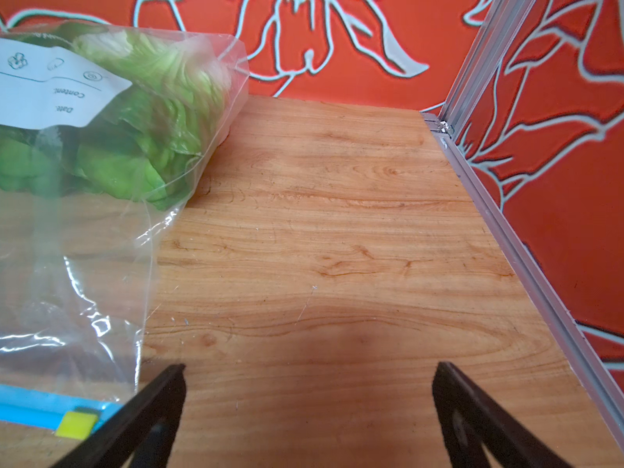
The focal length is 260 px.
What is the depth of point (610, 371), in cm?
23.3
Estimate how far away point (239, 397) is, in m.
0.156
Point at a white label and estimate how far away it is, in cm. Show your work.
Pixel: (15, 83)
Opposite edges: (27, 128), (40, 46)
Apparent size = √((40 − 27)² + (128 − 46)²) = 83 px
True size ≈ 5.4 cm
Distance from the camera = focal length × true size ÷ apparent size = 260 × 5.4 ÷ 83 = 16.9 cm
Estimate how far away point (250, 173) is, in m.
0.282
